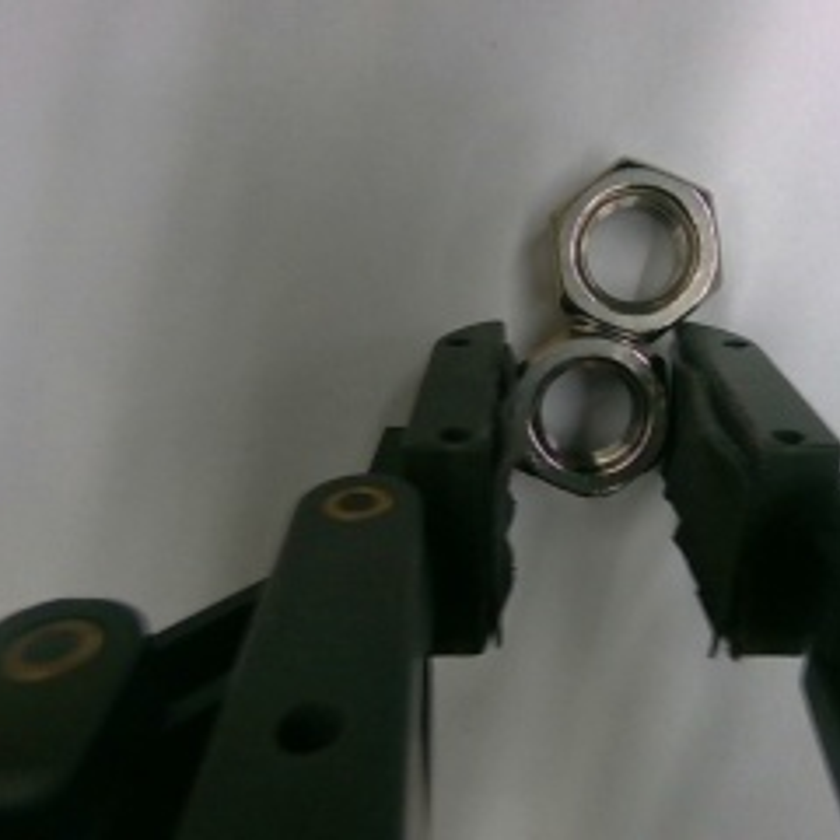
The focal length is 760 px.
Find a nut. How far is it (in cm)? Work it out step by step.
Position in the image: (635, 187)
Edge pixels: (557, 257), (717, 242)
Span in the image = √((717 − 557)² + (257 − 242)²) = 161 px
True span ≈ 2.1 cm
Distance from the camera = focal length × true span / span in the image = 760 × 2.1 / 161 = 9.9 cm
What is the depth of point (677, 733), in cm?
11.5
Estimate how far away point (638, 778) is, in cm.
11.6
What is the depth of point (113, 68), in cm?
10.4
